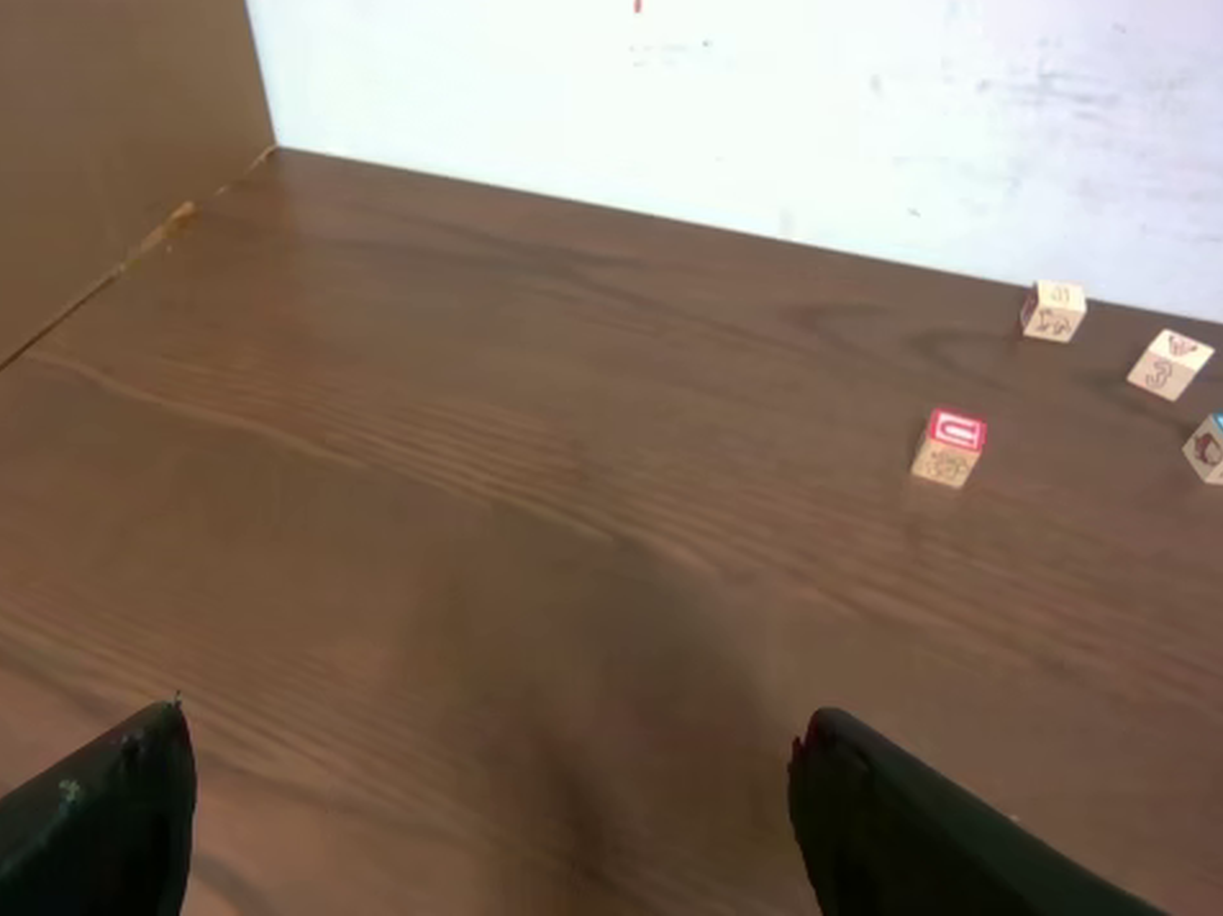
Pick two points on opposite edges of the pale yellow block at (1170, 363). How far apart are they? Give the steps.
True size ~ 3.9 cm
Edges: (1152, 391), (1188, 337)
Size in the image = sqrt((1188 - 1152)**2 + (391 - 337)**2) = 65 px
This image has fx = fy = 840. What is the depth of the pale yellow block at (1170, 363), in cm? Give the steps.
Depth = focal length * true size / size in the image = 840 * 3.9 / 65 = 50.4 cm
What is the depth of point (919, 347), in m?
0.580
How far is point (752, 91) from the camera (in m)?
0.611
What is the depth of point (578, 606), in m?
0.442
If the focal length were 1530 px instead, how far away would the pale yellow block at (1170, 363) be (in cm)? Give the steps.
Depth = focal length * true size / size in the image = 1530 * 3.9 / 65 = 91.8 cm
